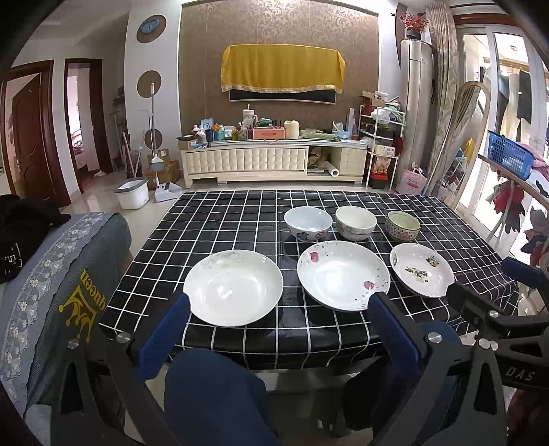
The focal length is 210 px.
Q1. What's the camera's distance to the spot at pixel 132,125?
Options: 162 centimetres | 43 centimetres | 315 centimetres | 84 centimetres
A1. 162 centimetres

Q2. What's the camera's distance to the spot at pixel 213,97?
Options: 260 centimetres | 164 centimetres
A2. 164 centimetres

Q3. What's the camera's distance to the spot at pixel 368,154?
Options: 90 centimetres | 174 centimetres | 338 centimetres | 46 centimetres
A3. 174 centimetres

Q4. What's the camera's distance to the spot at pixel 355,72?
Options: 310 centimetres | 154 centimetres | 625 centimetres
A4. 154 centimetres

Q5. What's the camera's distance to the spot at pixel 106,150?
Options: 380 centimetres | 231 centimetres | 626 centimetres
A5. 231 centimetres

